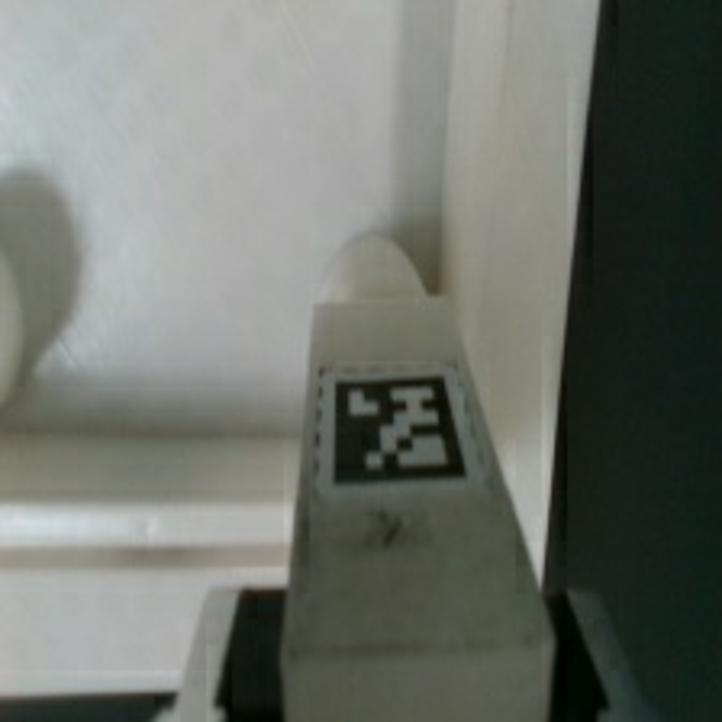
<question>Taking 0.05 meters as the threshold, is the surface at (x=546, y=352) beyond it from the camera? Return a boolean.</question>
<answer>true</answer>
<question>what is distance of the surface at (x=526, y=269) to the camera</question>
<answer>0.124 meters</answer>
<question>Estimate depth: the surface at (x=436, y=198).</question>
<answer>0.145 meters</answer>
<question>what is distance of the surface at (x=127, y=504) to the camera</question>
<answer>0.131 meters</answer>
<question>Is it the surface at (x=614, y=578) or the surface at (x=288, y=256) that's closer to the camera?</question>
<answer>the surface at (x=288, y=256)</answer>
